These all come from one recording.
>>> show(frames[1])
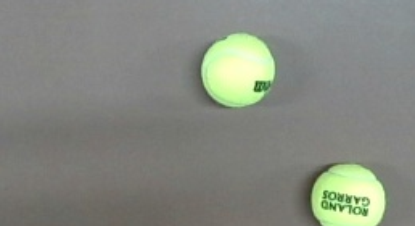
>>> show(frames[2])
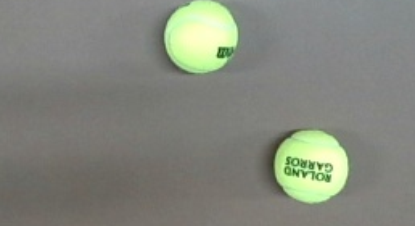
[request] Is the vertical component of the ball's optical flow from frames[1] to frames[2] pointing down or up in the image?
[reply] up
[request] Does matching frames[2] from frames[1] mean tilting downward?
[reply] yes
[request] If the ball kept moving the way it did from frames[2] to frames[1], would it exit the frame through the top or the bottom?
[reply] the bottom
